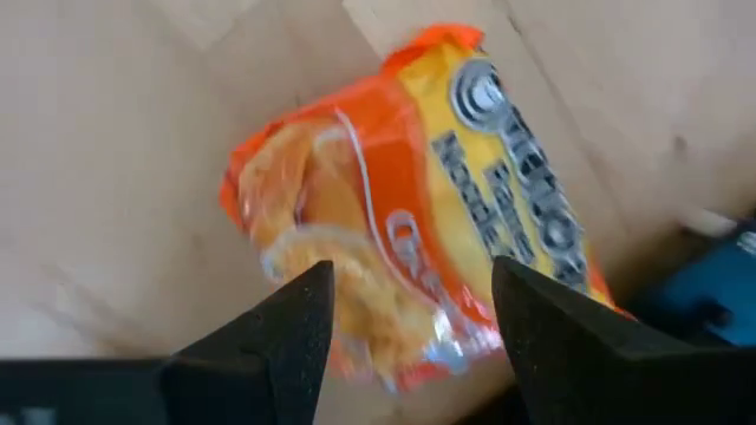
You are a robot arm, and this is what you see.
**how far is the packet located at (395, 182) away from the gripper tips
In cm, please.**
3.4

